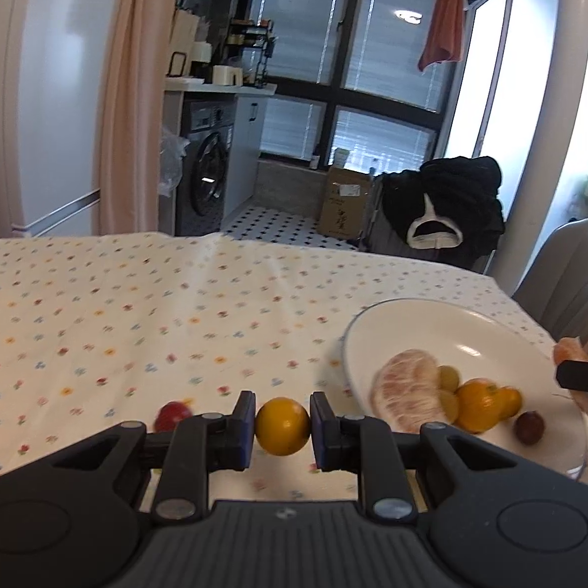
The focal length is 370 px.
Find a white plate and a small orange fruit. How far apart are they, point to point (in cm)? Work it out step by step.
White plate: at (463, 329), depth ≈ 30.9 cm
Small orange fruit: at (282, 427), depth ≈ 12.6 cm
Difference in the image plane ≈ 16.4 cm
Depth difference = 30.9 - 12.6 = 18.3 cm
Straight-line distance = √(difference in the image plane² + depth difference²) = √(16.4² + 18.3²) = 24.6 cm
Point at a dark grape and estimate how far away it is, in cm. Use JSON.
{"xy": [529, 427], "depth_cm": 22.0}
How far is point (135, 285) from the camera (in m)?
0.329
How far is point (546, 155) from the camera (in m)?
0.931
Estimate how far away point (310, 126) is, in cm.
251.7
